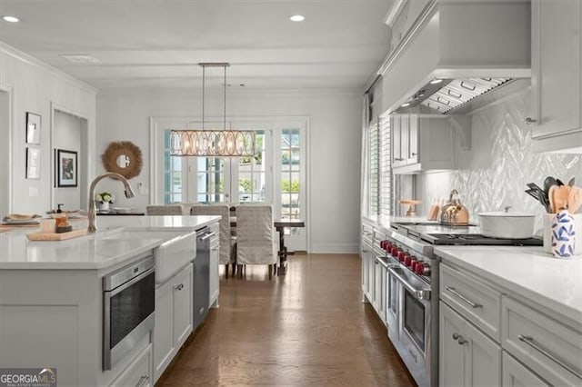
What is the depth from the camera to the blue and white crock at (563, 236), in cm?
195.3
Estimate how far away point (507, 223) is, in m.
2.393
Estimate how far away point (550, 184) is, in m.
2.221
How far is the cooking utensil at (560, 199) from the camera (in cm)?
209.8
